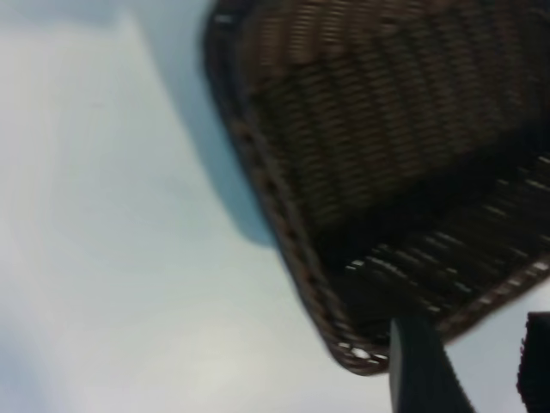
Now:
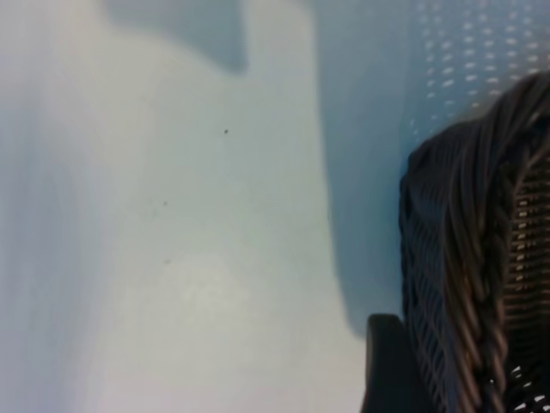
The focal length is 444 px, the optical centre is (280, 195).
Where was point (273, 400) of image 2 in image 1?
[185, 271]
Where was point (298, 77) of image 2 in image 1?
[117, 19]
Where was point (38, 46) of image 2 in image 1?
out of view
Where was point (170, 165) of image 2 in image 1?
[47, 100]
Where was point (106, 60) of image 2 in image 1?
out of view
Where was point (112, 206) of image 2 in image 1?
[13, 138]
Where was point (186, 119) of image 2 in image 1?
[48, 65]
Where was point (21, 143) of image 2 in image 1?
out of view
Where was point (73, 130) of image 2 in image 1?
out of view
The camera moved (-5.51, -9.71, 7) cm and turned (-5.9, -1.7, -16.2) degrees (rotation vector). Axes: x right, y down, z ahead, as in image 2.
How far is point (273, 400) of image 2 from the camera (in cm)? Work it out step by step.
In image 1: (185, 271)
Lens distortion: small
With the camera's turn undone = (185, 271) rotated by (5.9, 1.7, 16.2) degrees = (189, 198)
Shift in y = 198 - 400 = -202 px
Pixels from centre = 198 - 195 = 3 px
Depth = (focal length * move down - pixels from centre * move ahead) / shift = (444 * (-9.71) - 3 * 7) / (-202) = (-4311.24 - 21) / (-202) = -4332.24 / (-202) = 21.4 cm
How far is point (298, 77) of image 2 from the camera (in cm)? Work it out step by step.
In image 1: (117, 19)
Lens distortion: small
With the camera's turn undone = (117, 19) rotated by (5.9, 1.7, 16.2) degrees = (188, -73)
Shift in y = -73 - 77 = -150 px
Pixels from centre = -73 - 195 = -268 px
Depth = (focal length * move down - pixels from centre * move ahead) / shift = (444 * (-9.71) - (-268) * 7) / (-150) = (-4311.24 - (-1876)) / (-150) = -2435.24 / (-150) = 16.2 cm
